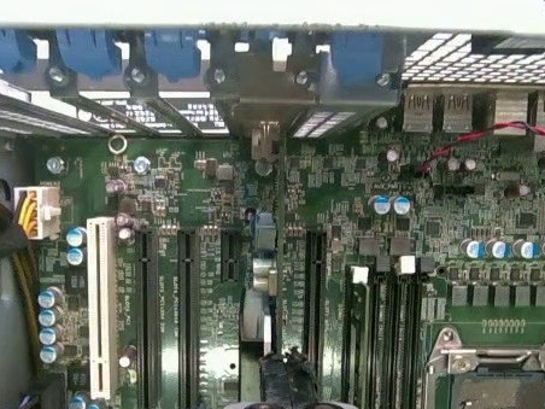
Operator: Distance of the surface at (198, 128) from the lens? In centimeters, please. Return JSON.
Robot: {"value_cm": 20}
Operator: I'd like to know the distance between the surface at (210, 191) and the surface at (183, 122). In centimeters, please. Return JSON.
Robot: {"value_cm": 6}
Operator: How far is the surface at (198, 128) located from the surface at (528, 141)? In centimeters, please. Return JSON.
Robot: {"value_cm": 14}
